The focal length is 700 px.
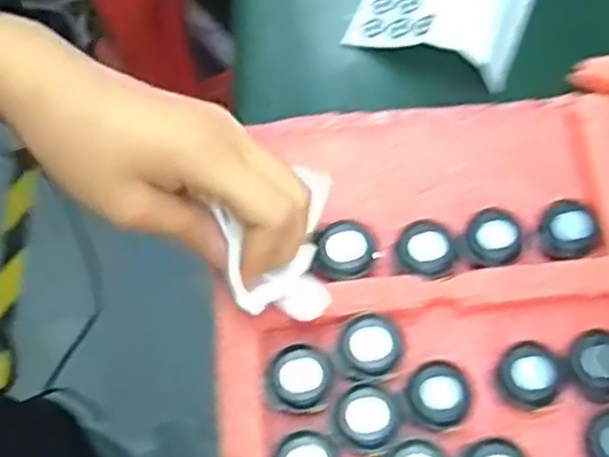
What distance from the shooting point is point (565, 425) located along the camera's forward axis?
291mm

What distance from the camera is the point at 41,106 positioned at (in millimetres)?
256

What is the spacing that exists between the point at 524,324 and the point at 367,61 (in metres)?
0.17

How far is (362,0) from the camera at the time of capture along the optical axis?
405mm

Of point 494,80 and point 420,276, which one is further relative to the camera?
point 494,80

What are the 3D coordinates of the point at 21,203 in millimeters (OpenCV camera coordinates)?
(-466, -40, 1191)

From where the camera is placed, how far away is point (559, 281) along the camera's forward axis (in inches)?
12.11

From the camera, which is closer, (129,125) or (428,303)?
(129,125)

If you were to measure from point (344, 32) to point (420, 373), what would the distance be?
202 mm

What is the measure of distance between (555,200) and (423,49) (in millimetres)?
106

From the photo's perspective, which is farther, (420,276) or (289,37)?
(289,37)

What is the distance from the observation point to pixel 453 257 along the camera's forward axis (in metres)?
0.32

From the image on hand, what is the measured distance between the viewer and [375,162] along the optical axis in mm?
349

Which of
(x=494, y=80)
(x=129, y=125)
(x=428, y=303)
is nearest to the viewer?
(x=129, y=125)

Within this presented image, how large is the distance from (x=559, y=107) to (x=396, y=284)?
0.13 metres

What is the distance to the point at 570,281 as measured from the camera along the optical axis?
0.31 metres

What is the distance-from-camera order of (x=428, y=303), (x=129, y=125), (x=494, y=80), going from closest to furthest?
(x=129, y=125)
(x=428, y=303)
(x=494, y=80)

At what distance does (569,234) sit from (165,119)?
18.7 cm

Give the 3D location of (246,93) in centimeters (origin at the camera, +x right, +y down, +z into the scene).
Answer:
(-3.2, -7.4, 39.1)

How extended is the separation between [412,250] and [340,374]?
0.216 feet

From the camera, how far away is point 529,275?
31.0 cm

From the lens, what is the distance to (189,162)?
0.834ft

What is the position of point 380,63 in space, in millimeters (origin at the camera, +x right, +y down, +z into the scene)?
(41, -89, 380)
